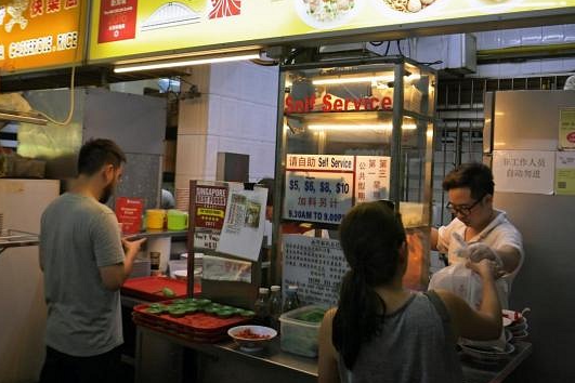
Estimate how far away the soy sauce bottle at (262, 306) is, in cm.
271.7
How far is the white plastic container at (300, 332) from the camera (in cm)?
227.3
